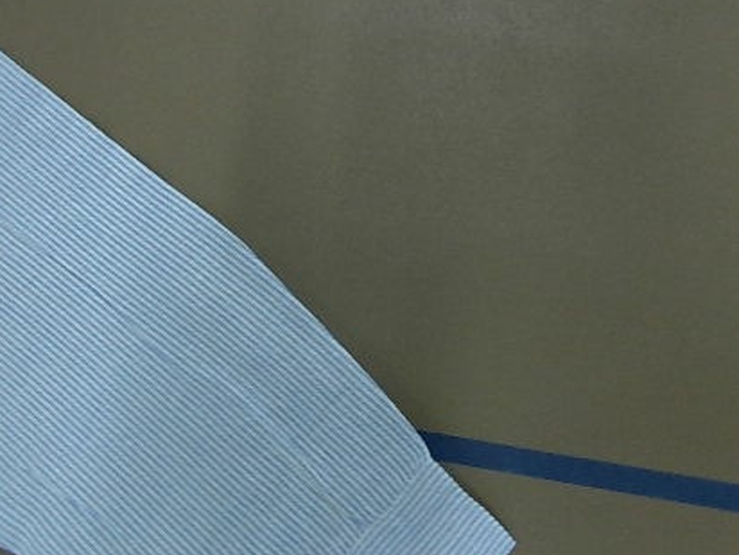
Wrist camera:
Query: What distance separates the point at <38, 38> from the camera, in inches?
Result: 13.2 inches.
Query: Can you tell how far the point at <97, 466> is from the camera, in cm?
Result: 31.7 centimetres.
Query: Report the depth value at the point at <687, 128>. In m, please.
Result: 0.317 metres.
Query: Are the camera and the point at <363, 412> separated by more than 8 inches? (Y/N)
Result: Y.
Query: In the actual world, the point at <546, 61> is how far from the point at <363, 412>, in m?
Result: 0.152 metres.
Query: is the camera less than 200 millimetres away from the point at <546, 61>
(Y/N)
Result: N.
